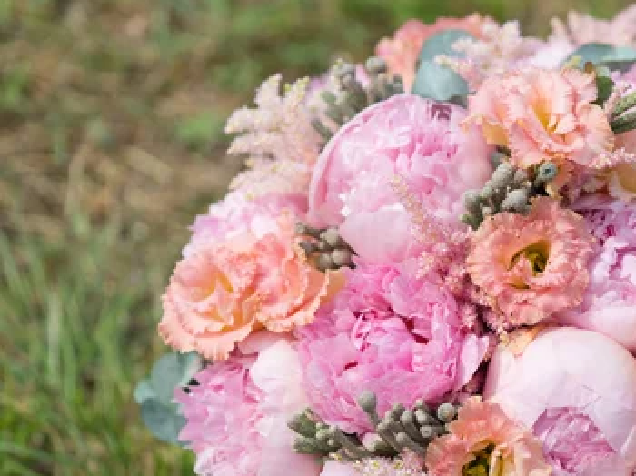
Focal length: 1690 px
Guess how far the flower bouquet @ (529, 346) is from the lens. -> Estimated at 70.9cm.
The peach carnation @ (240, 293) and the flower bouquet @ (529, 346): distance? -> Best guess: 13.1cm.
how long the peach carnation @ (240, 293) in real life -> Estimated 7.7cm.
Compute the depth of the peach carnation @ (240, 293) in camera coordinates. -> 73.7cm from the camera.
